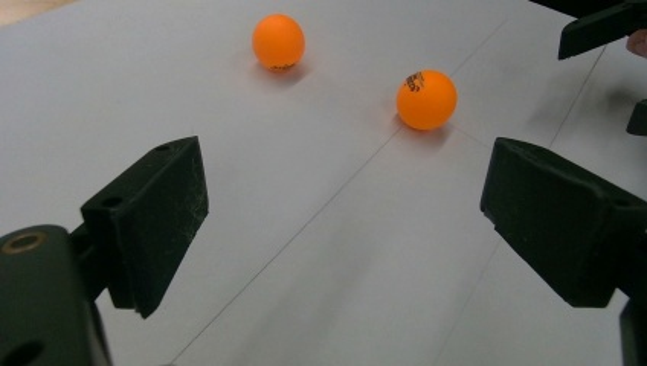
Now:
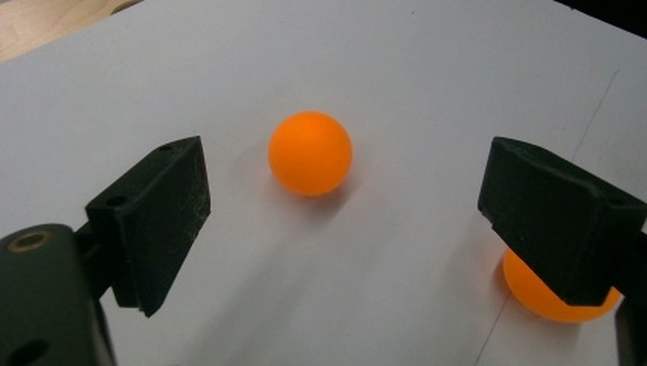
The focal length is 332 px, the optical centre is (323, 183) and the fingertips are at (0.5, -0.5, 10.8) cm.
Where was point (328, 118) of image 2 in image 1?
[287, 17]
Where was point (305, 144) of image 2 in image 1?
[272, 29]
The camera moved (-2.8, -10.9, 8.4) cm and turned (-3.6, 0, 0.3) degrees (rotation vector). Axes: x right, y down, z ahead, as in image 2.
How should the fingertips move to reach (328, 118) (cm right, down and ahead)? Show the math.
In image 1: (287, 17)
Lens distortion: small
Corrected for the turn = (287, 17) rotated by (3.6, 0, -0.3) degrees = (285, -10)
Disparity in y = -10 - 118 = -128 px
Pixels from centre = -10 - 183 = -193 px
Depth = (focal length * move down - pixels from centre * move ahead) / disparity = (332 * (-10.9) - (-193) * 8.4) / (-128) = (-3618.8 - (-1621.2)) / (-128) = -1997.6 / (-128) = 15.6 cm
Right of the camera = (x - centre x) * depth / focal length = (328 - 323) * 15.6 / 332 = 0.2 cm
Down from the camera = (y - centre y) * depth / focal length = (118 - 183) * 15.6 / 332 = -3.1 cm
Offset = (right, down, depth) - fingertips = (0.2, -3.1, 15.6) - (0.5, -0.5, 10.8) = (-0.3, -2.6, 4.8) cm
Between the fingers? no
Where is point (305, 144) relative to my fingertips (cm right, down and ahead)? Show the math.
In image 1: (272, 29)
Lens distortion: small
Corrected for the turn = (272, 29) rotated by (3.6, 0, -0.3) degrees = (269, 3)
Disparity in y = 3 - 144 = -141 px
Pixels from centre = 3 - 183 = -180 px
Depth = (focal length * move down - pixels from centre * move ahead) / disparity = (332 * (-10.9) - (-180) * 8.4) / (-141) = (-3618.8 - (-1512)) / (-141) = -2106.8 / (-141) = 14.9 cm
Right of the camera = (x - centre x) * depth / focal length = (305 - 323) * 14.9 / 332 = -0.8 cm
Down from the camera = (y - centre y) * depth / focal length = (144 - 183) * 14.9 / 332 = -1.8 cm
Offset = (right, down, depth) - fingertips = (-0.8, -1.8, 14.9) - (0.5, -0.5, 10.8) = (-1.3, -1.3, 4.1) cm
Between the fingers? no
